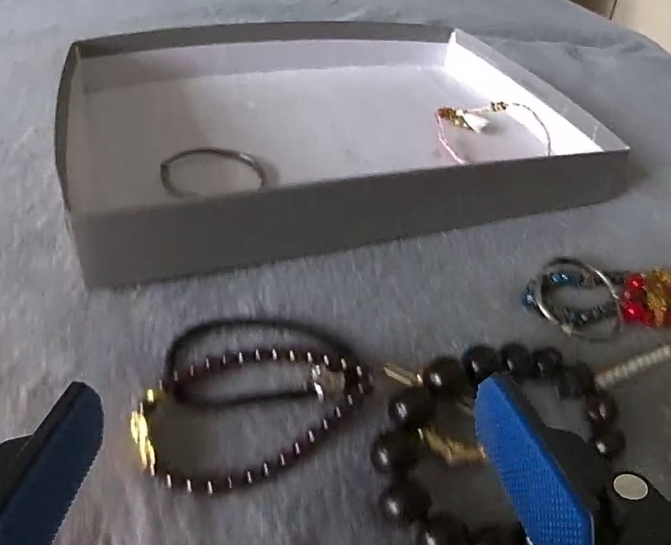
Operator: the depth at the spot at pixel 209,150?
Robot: About 0.245 metres from the camera.
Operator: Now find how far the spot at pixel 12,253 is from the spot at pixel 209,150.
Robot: Approximately 0.111 metres.
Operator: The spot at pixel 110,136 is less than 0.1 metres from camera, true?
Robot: Nope.
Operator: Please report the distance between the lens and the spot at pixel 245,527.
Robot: About 0.122 metres.
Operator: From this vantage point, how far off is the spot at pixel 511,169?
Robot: I'd estimate 0.214 metres.
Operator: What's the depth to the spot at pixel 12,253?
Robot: I'd estimate 0.177 metres.
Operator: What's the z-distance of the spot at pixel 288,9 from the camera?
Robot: Somewhere near 0.479 metres.
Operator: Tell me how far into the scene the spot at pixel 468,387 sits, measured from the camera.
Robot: Looks like 0.156 metres.
